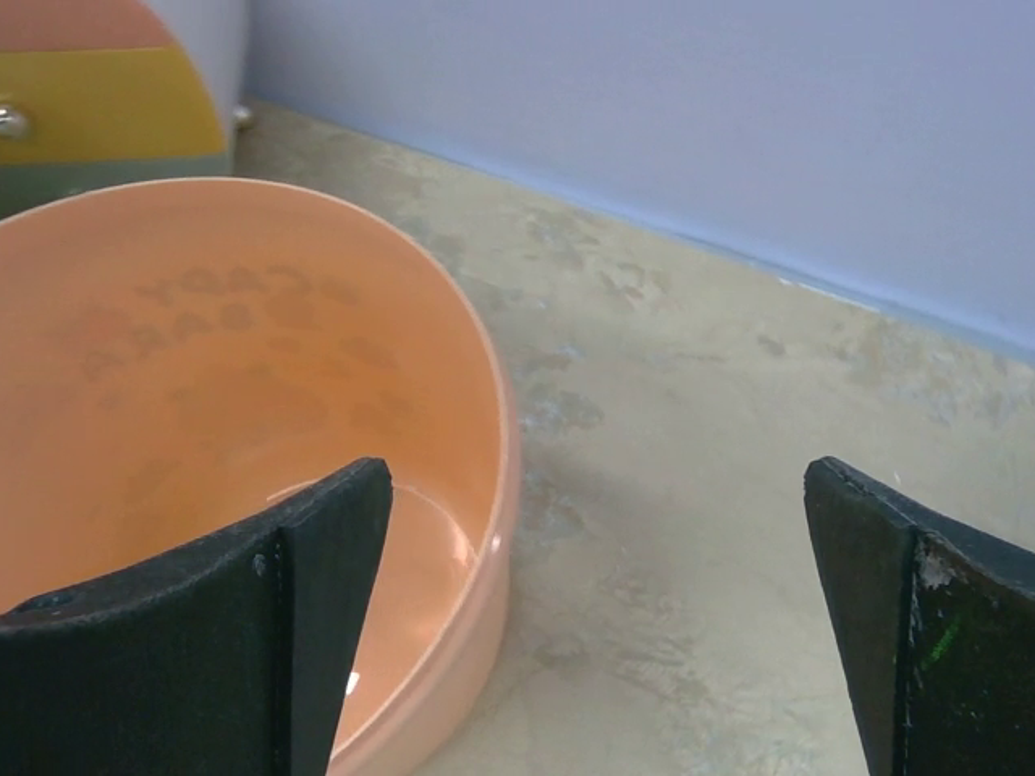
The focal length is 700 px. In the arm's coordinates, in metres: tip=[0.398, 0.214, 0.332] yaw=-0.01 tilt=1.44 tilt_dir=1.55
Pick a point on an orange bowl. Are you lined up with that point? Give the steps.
Orange bowl: pixel (193, 338)
Where the gripper would land, going straight down: (564, 697)
Error right in the image: about -0.186 m
Error up in the image: about 0.136 m
Image right, in the arm's axes = (cos(yaw), sin(yaw)) = (cos(-0.01), sin(-0.01)) = (1.000, -0.010)
Image up, in the arm's axes = (-sin(yaw), cos(yaw)) = (0.010, 1.000)
Move = error right * image right + error up * image up = -0.186 * (1.000, -0.010) + 0.136 * (0.010, 1.000) = (-0.185, 0.138) m
Goal = tip + move = (0.398, 0.214) + (-0.185, 0.138) = (0.213, 0.352) m
Length of the move = sqrt((-0.185)^2 + 0.138^2) = 0.231 m
Lined up (within 0.02 m)? 0.231 >= 0.02, so no
